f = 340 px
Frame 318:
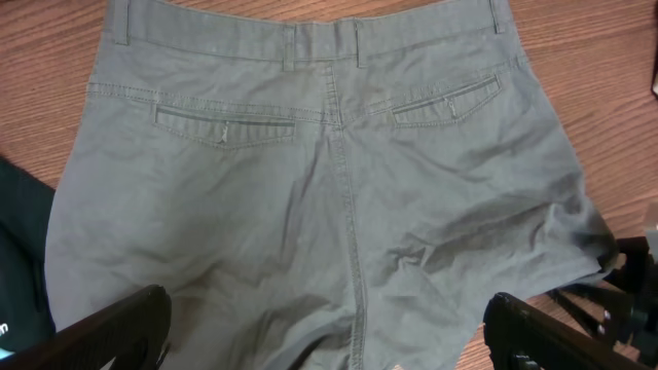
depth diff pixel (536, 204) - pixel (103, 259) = 6.6 cm
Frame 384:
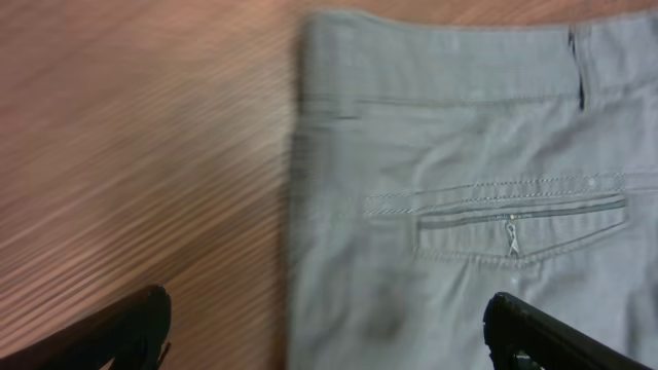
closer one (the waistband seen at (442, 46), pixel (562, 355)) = pixel (562, 355)
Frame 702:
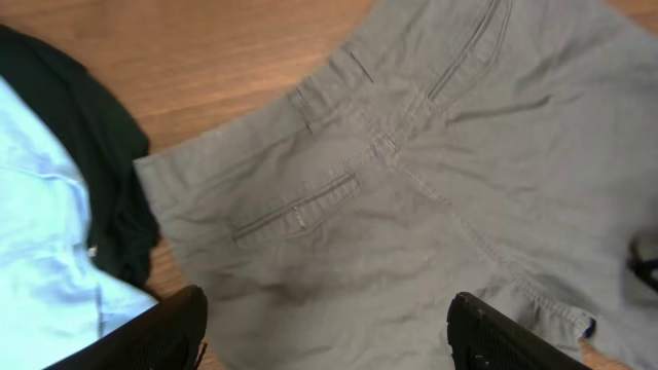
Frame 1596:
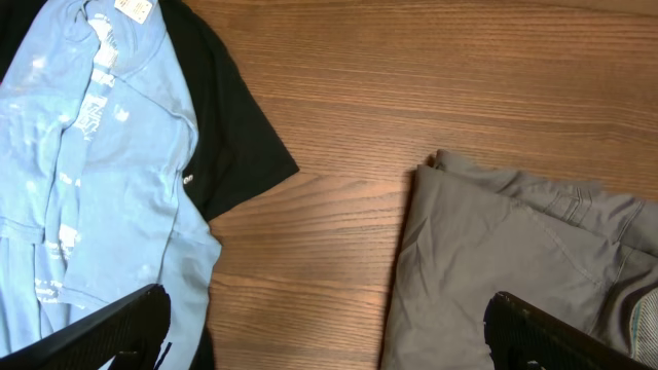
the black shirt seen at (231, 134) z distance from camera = 39.0 cm
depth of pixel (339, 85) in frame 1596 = 41.0 cm
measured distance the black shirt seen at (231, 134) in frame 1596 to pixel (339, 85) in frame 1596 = 14.2 cm
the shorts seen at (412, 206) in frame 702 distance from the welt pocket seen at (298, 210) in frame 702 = 11.5 cm
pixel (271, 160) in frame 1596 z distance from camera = 39.1 cm
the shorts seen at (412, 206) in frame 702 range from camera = 33.8 cm
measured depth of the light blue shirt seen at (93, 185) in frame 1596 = 34.5 cm
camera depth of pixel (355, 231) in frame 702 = 33.3 cm
